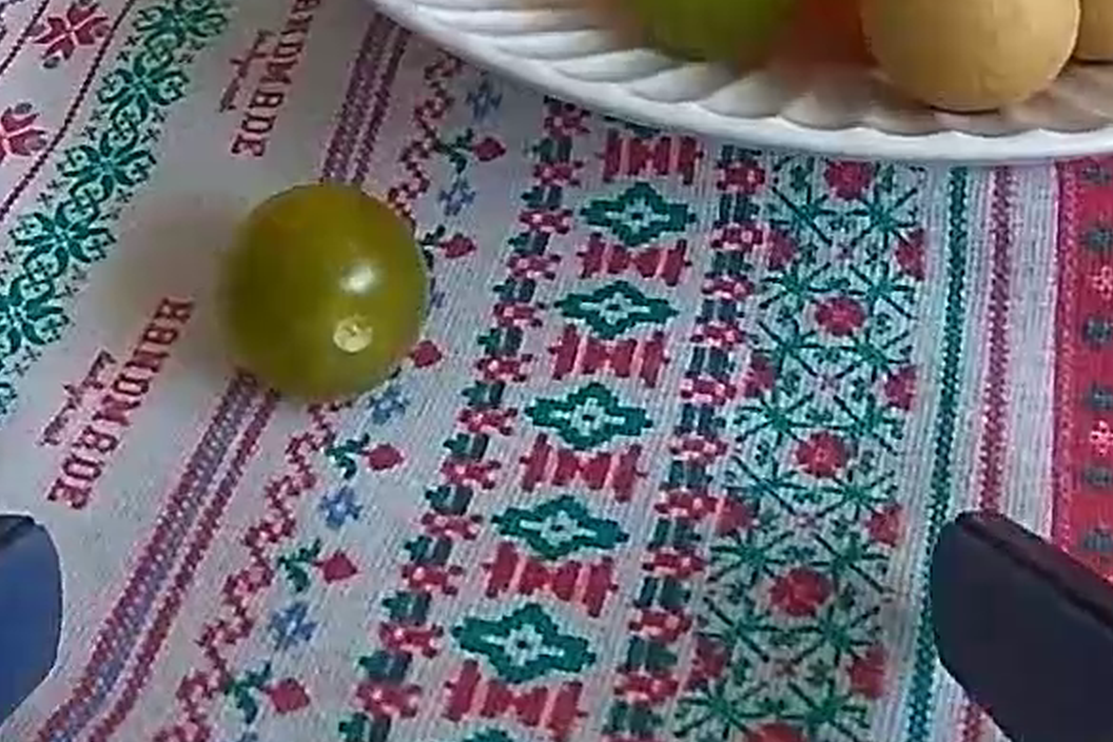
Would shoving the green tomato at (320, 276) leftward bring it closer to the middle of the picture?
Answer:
no
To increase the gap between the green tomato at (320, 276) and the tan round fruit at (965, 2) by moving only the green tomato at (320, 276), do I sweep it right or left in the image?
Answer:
left
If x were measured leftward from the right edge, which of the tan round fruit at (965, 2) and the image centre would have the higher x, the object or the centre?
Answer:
the centre
